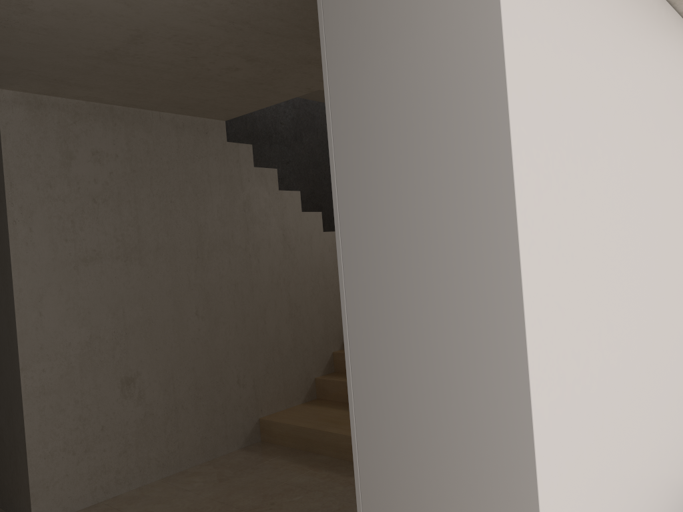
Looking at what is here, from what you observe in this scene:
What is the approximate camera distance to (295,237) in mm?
5029

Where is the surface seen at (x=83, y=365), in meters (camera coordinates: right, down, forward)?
(-1.58, 0.67, 3.62)

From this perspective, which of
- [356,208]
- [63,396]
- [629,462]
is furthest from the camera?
[63,396]

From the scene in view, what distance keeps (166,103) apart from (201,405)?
211 cm

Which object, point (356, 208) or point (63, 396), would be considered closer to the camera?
point (356, 208)

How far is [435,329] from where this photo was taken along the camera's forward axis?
1622 mm

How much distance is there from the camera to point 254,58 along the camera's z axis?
3176 millimetres

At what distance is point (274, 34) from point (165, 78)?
0.88 metres

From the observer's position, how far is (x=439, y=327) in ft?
5.29

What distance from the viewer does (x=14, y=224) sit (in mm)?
3370

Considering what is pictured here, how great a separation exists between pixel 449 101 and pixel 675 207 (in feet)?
5.52

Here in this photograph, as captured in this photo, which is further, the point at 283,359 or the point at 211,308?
the point at 283,359

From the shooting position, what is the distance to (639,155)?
2.30 m

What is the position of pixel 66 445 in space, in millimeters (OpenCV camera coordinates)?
(-1636, 1128, 3516)

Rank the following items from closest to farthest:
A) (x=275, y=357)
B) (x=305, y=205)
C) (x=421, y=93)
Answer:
(x=421, y=93), (x=275, y=357), (x=305, y=205)

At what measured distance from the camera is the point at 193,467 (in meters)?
4.14

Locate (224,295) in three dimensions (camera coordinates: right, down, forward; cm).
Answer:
(-88, 29, 444)

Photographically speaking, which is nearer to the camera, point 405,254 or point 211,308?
point 405,254

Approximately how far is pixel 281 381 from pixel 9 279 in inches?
87.0

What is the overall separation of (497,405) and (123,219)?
304 cm

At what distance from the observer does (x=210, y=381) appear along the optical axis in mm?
4306

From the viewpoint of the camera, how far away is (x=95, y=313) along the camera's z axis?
3692mm

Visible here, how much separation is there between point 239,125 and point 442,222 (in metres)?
4.43
